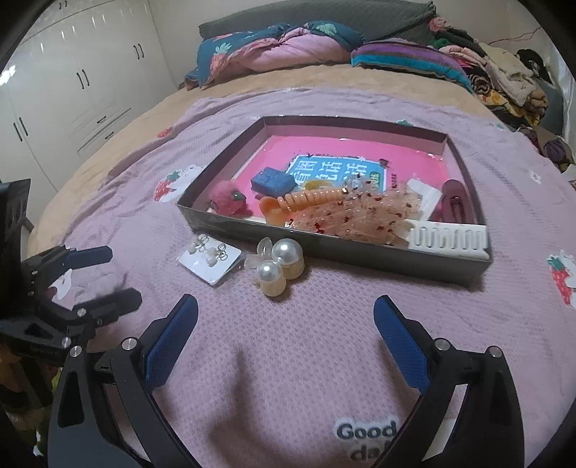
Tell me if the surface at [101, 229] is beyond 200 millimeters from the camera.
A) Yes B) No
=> A
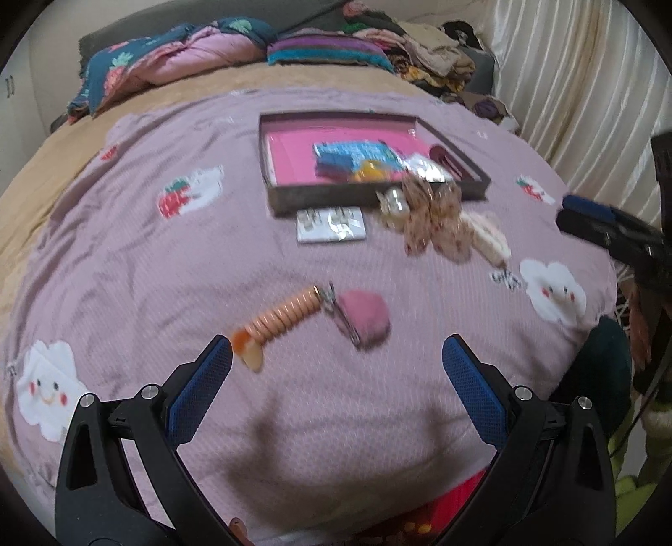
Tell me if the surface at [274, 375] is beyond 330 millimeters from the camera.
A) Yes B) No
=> B
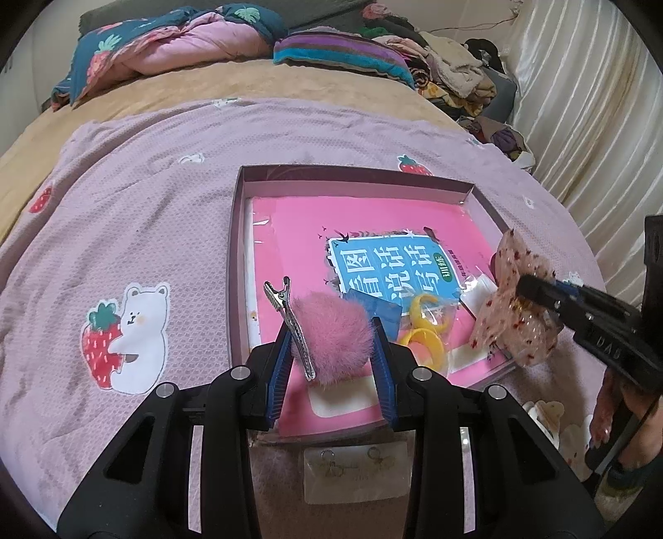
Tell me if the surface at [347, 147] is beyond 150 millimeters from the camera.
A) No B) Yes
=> B
